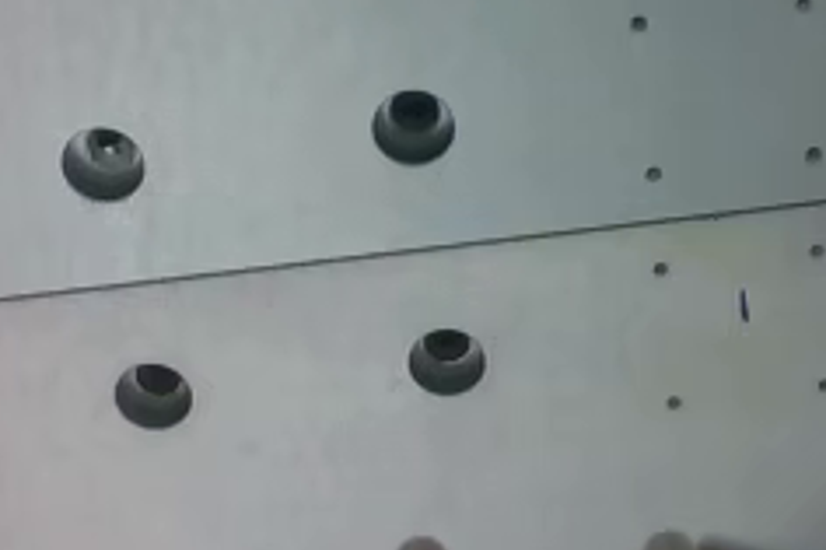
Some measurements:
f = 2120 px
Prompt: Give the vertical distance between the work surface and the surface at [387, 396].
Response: 0.0 centimetres.

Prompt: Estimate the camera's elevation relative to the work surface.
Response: 43.4 centimetres.

